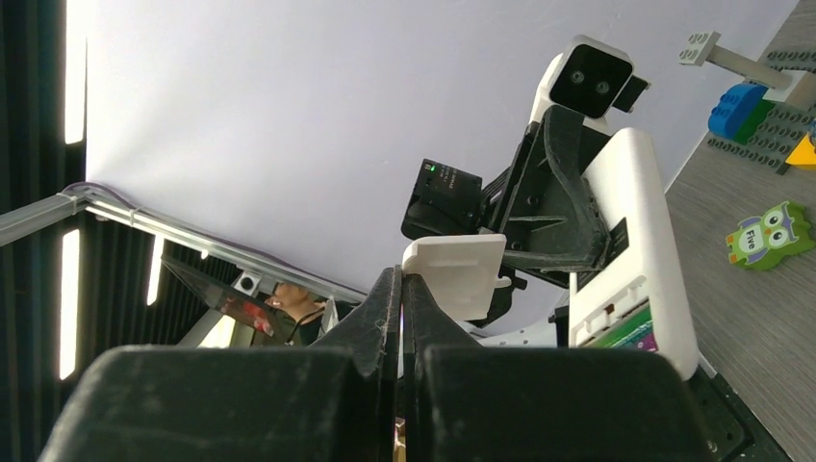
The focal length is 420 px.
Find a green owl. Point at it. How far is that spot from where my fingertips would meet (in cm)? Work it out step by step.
Where the fingertips would meet: pixel (401, 279), depth ≈ 14.9 cm
Green owl: pixel (772, 236), depth ≈ 40.0 cm
Ahead = object depth - fingertip depth = 40.0 - 14.9 = 25.1 cm
Right of the fingertips ≈ 35.5 cm
Down from the fingertips ≈ -1.3 cm
Straight-line distance = √(ahead² + right² + down²) = √(25.1² + 35.5² + (-1.3)²) = 43.5 cm
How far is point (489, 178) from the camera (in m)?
0.697
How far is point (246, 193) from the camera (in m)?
0.751
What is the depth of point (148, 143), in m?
0.726
